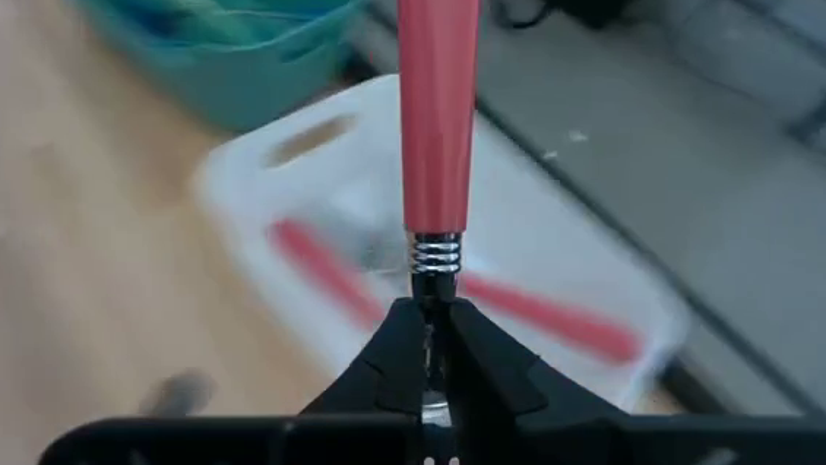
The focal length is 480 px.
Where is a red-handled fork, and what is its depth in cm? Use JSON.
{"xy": [437, 101], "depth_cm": 8.9}
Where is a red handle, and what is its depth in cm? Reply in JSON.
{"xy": [437, 57], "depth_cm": 8.8}
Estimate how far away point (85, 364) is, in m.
0.229
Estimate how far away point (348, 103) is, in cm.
25.5
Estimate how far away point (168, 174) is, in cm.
29.8
